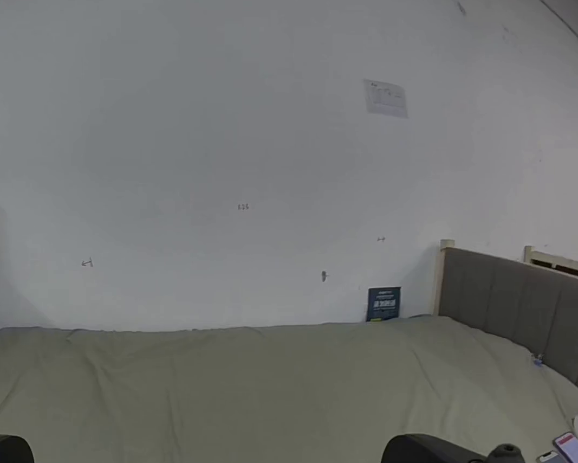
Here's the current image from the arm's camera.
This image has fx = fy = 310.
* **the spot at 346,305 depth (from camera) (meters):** 1.34
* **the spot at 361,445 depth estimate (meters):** 0.50
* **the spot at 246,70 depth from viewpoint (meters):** 1.20
